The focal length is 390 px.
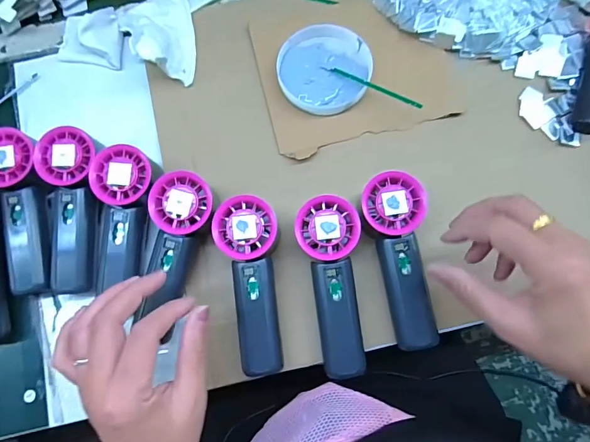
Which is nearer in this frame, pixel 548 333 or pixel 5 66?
pixel 548 333

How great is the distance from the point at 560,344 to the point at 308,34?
374 millimetres

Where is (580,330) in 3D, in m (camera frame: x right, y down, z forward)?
(0.181, 0.070, 0.249)

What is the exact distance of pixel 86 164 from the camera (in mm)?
369

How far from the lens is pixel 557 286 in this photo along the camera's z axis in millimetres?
249

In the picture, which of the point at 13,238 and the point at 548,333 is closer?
the point at 548,333

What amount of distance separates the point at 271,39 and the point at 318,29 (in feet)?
0.184

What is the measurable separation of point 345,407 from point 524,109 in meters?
0.364

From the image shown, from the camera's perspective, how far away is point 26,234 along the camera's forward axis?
37.3 centimetres

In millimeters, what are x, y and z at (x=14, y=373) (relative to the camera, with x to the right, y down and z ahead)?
(-267, 146, 373)

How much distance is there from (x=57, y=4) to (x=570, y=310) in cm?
60.7

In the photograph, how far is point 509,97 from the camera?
424mm

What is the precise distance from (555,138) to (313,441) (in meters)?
0.392

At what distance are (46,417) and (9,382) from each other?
5.0cm

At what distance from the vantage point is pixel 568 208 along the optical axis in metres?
0.419

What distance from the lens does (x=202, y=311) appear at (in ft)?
0.977

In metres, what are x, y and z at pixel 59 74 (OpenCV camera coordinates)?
(-0.271, -0.168, 0.450)

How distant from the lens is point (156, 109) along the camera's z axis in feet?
1.417

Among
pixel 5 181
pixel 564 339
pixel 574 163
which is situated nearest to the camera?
pixel 564 339

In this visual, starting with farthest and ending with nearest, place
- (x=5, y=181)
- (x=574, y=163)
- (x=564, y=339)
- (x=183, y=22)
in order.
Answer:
(x=183, y=22)
(x=574, y=163)
(x=5, y=181)
(x=564, y=339)

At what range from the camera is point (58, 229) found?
1.216ft

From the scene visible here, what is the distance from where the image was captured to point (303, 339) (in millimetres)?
376

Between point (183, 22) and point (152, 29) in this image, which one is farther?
point (183, 22)
